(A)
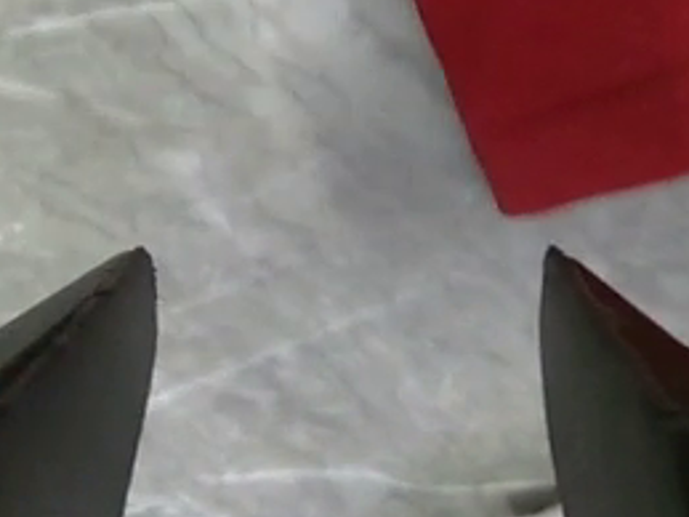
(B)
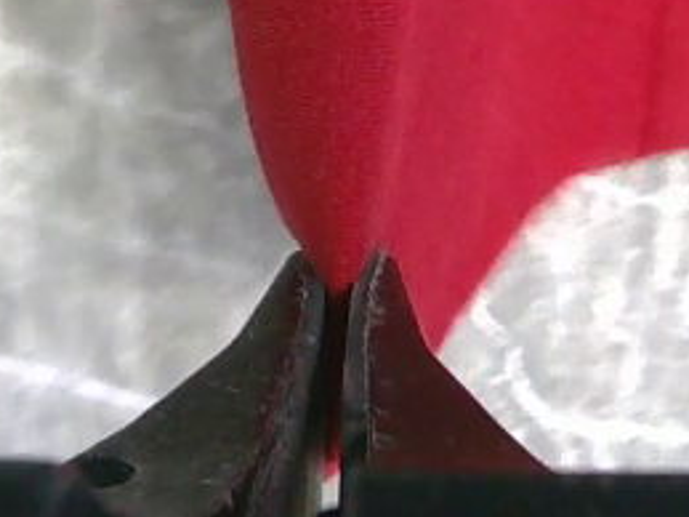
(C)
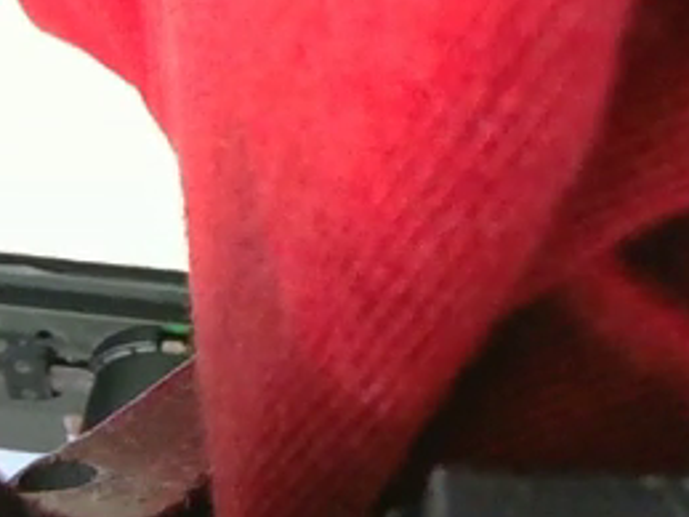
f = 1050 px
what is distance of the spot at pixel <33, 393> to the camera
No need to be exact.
The range from the camera to the spot at pixel <33, 393> is 441 mm.
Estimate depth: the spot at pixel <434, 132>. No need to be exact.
The estimated depth of the spot at pixel <434, 132> from the camera is 66 mm.
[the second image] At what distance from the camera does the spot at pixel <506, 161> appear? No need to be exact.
The spot at pixel <506, 161> sits 278 mm from the camera.
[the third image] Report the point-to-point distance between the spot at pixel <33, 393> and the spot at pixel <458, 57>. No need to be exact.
Measured in 3D, the distance from the spot at pixel <33, 393> to the spot at pixel <458, 57> is 405 mm.
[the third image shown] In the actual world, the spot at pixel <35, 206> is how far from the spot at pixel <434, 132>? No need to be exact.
Measured in 3D, the distance from the spot at pixel <35, 206> to the spot at pixel <434, 132> is 325 mm.
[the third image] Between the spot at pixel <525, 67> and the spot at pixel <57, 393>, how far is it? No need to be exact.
distance from the spot at pixel <57, 393> to the spot at pixel <525, 67> is roughly 400 mm
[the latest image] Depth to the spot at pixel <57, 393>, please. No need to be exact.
The spot at pixel <57, 393> lies at roughly 438 mm from the camera.
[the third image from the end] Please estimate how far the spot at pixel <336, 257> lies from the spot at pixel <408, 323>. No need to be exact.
The Euclidean distance from the spot at pixel <336, 257> to the spot at pixel <408, 323> measures 26 mm.
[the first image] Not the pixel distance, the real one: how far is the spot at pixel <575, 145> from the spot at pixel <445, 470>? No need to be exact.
The spot at pixel <445, 470> lies at a distance from the spot at pixel <575, 145> of about 111 mm.
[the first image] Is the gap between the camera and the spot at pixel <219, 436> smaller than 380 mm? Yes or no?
Yes
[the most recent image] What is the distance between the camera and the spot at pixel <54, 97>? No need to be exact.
The range from the camera to the spot at pixel <54, 97> is 331 mm.
